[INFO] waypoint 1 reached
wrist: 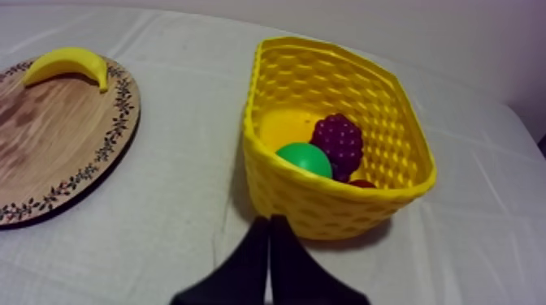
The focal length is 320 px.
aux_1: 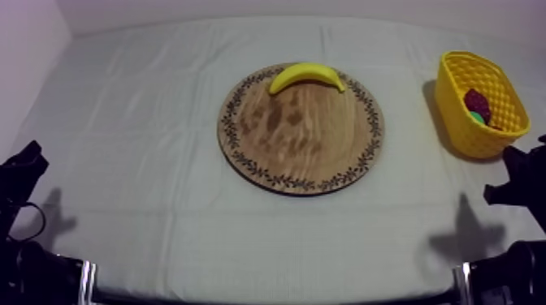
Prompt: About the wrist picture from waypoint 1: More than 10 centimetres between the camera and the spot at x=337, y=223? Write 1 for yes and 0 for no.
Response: 1

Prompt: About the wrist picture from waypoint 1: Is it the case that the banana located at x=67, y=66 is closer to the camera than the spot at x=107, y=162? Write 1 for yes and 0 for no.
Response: 0

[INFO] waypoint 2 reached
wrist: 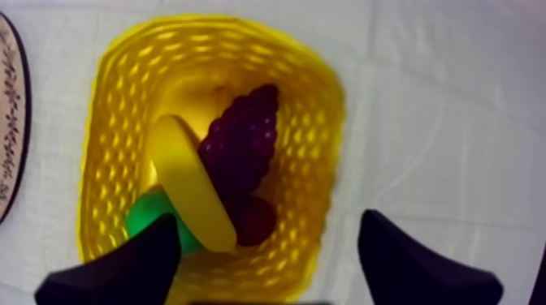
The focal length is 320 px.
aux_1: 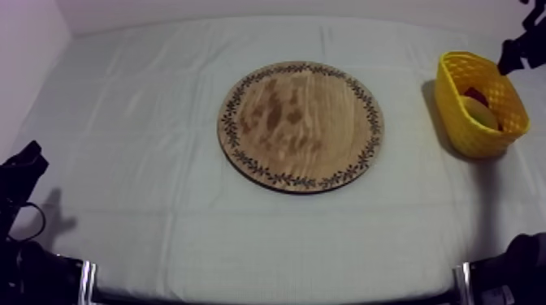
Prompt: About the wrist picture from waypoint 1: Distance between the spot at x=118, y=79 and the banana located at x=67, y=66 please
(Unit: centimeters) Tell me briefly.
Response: 8.6 centimetres or so.

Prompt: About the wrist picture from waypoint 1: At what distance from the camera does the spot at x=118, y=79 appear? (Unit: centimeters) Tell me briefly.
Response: I'd say 37.6 centimetres.

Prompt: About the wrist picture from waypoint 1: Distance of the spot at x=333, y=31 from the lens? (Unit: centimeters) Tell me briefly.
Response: 59.6 centimetres.

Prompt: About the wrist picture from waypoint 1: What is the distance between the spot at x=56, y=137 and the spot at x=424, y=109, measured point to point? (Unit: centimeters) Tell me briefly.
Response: About 56.9 centimetres, straight-line.

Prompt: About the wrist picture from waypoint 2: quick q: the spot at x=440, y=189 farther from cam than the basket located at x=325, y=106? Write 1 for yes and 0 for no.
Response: 1

